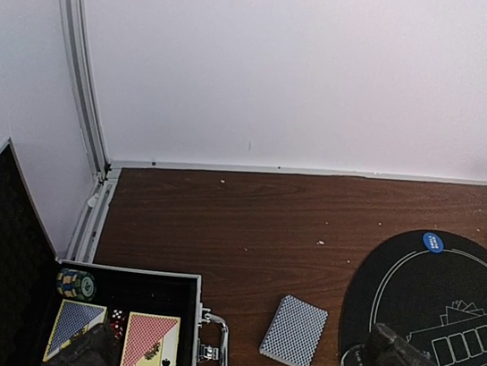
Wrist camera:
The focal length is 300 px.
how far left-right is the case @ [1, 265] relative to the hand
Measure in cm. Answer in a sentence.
For the fingers to line up with the case @ [1, 265], the hand should shift 25.0 cm to the left.
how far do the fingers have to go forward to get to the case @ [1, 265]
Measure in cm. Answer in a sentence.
The approach-axis offset between the TCP and the case @ [1, 265] is 12.3 cm.
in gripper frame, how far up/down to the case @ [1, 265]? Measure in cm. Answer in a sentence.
The TCP, moving up or down in the gripper frame to center on the case @ [1, 265], needs to go 8.6 cm down.
